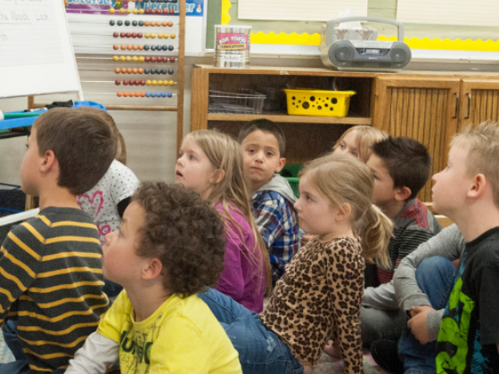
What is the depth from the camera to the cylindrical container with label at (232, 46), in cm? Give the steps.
Edge pixels: (231, 24), (231, 67)
Physical span across the view ≈ 18.3 cm
Span in pixels = 67 - 24 = 43 px
Focal length ≈ 750 px
Depth = focal length * physical span / span in pixels = 750 * 18.3 / 43 = 319.2 cm
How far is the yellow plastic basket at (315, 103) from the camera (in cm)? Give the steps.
Edge pixels: (283, 90), (355, 93)
Physical span across the view ≈ 31.0 cm
Span in pixels = sqrt((355 - 283)^2 + (93 - 90)^2) = 72 px
Depth = focal length * physical span / span in pixels = 750 * 31.0 / 72 = 322.9 cm
